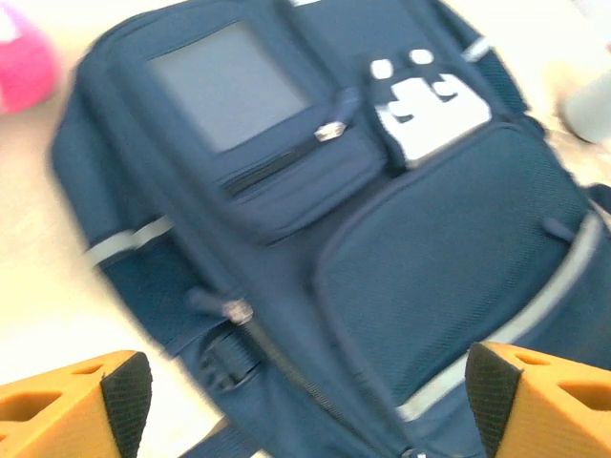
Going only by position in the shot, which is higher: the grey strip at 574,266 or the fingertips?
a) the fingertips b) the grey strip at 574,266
b
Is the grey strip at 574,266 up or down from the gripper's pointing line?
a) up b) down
b
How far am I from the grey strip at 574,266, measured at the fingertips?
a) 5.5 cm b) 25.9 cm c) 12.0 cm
b
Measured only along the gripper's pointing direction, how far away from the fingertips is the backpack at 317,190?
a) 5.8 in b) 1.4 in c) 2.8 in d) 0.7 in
a
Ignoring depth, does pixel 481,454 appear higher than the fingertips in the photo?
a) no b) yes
a
